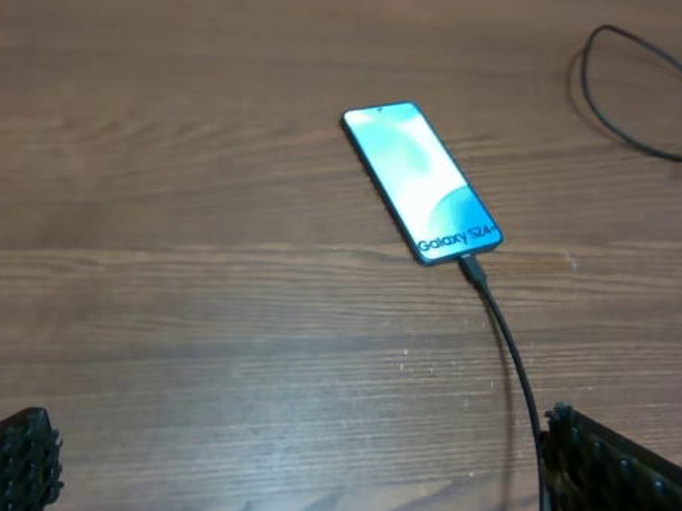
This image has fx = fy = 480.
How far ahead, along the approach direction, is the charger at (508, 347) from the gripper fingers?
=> That'd be 7.9 inches.
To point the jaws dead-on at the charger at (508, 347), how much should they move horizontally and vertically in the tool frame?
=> Go 6.0 inches right and 4.8 inches down.
